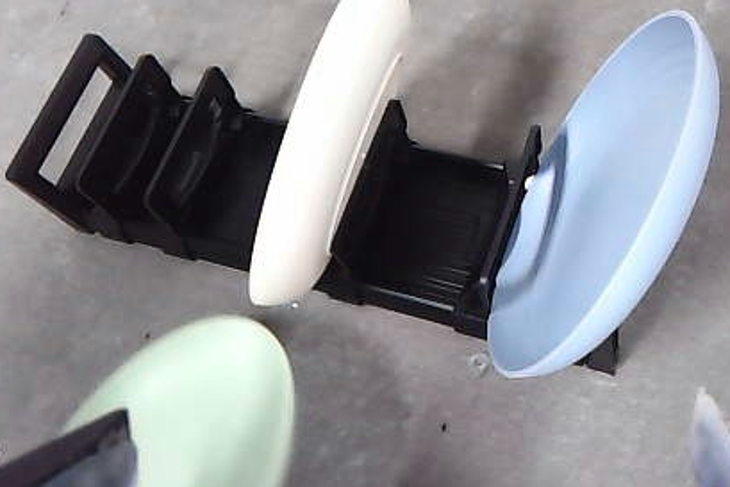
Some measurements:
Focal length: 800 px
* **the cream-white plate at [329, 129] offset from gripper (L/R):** Left by 4 cm
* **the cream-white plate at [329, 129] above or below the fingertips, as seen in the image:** Above
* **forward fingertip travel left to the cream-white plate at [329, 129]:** 25 cm
